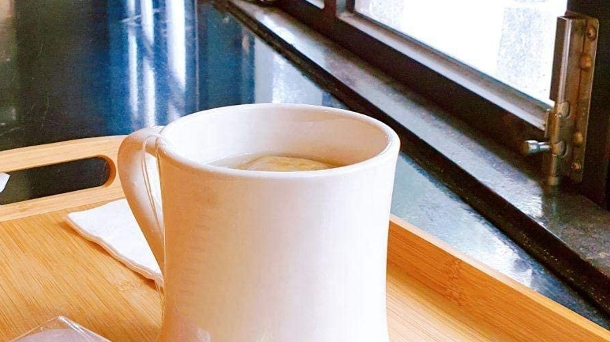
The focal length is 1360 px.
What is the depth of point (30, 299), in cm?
56.8
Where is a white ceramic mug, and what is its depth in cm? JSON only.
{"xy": [269, 257], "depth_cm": 44.0}
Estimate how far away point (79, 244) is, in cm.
62.2
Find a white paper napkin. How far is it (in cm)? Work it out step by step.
Location: (117, 236)
Edges: (86, 209), (163, 279)
Size in the image = √((163 − 86)² + (279 − 209)²) = 104 px
True size ≈ 4.7 cm
Distance from the camera = focal length × true size ÷ size in the image = 1360 × 4.7 ÷ 104 = 61.5 cm
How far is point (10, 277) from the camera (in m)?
0.589
